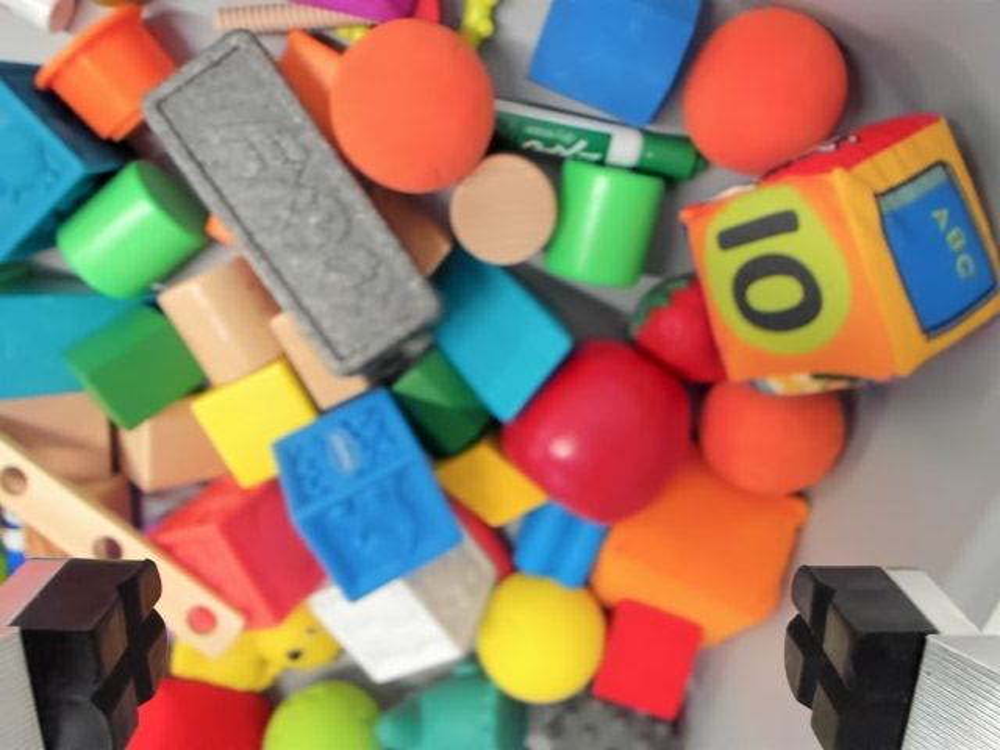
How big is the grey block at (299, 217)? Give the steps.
Real size ≈ 13.1 cm
Endpoints: (189, 64), (395, 351)
Apparent size = √((395 - 189)² + (351 - 64)²) = 353 px
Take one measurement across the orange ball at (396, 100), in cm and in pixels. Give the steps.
Real size ≈ 5.8 cm
Endpoints: (336, 80), (492, 132)
Apparent size = √((492 - 336)² + (132 - 80)²) = 164 px
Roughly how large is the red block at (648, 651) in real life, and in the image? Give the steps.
Real size ≈ 4.7 cm
Endpoints: (632, 708), (661, 612)
Apparent size = √((661 - 632)² + (708 - 612)²) = 100 px
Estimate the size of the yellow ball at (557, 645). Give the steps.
Real size ≈ 5.9 cm
Endpoints: (482, 625), (601, 658)
Apparent size = √((601 - 482)² + (658 - 625)²) = 123 px
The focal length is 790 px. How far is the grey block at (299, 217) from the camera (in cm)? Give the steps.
Distance = focal length · real size / apparent size = 790 · 13.1 / 353 = 29.3 cm
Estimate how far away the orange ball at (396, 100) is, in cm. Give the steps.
Distance = focal length · real size / apparent size = 790 · 5.8 / 164 = 27.9 cm
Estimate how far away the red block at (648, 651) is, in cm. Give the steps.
Distance = focal length · real size / apparent size = 790 · 4.7 / 100 = 37.1 cm
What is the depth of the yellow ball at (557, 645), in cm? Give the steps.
Distance = focal length · real size / apparent size = 790 · 5.9 / 123 = 37.9 cm
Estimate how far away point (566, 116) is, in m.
0.332
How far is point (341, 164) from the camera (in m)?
0.301
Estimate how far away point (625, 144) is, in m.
0.335
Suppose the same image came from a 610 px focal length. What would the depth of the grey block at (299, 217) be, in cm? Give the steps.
Distance = focal length · real size / apparent size = 610 · 13.1 / 353 = 22.6 cm
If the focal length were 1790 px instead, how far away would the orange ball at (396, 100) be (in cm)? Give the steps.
Distance = focal length · real size / apparent size = 1790 · 5.8 / 164 = 63.3 cm
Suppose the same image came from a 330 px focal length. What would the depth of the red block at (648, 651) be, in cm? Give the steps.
Distance = focal length · real size / apparent size = 330 · 4.7 / 100 = 15.5 cm
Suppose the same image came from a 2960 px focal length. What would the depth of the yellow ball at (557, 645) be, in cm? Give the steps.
Distance = focal length · real size / apparent size = 2960 · 5.9 / 123 = 142.0 cm
